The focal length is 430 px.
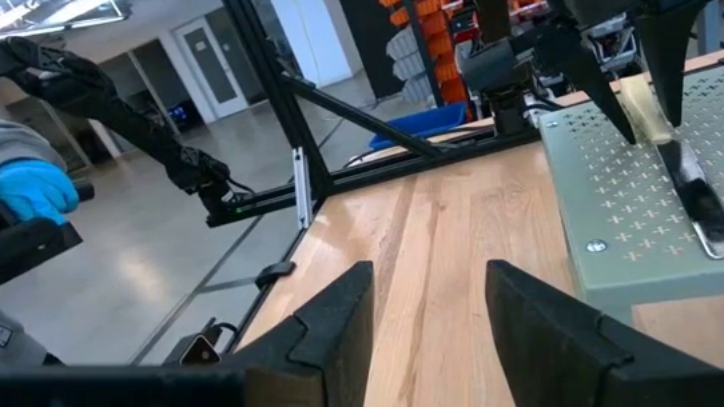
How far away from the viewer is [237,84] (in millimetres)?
5401

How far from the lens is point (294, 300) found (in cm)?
55.7

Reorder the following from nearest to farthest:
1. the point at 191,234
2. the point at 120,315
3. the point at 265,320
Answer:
the point at 265,320 → the point at 120,315 → the point at 191,234

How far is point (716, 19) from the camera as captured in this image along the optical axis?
6.925 ft

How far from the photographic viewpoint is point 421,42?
8.498 feet

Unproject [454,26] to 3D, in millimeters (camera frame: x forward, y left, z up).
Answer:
(2422, -529, 1008)

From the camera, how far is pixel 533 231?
0.489 m

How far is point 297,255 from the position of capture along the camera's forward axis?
668 mm

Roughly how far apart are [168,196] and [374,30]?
2.996 m

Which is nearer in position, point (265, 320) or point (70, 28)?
point (265, 320)

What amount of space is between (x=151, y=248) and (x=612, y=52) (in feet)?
11.923

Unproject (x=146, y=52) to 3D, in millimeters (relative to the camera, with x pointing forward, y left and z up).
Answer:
(5225, 2540, 1782)

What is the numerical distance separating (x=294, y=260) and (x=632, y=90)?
0.491m

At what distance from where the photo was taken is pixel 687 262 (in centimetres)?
16.9

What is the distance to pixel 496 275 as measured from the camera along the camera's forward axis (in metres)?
0.097

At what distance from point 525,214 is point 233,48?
5.409 m

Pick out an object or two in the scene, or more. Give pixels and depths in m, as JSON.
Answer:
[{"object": "stand", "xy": [705, 275], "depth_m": 0.162}, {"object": "knife", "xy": [691, 188], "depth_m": 0.206}]

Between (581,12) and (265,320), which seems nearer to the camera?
(581,12)
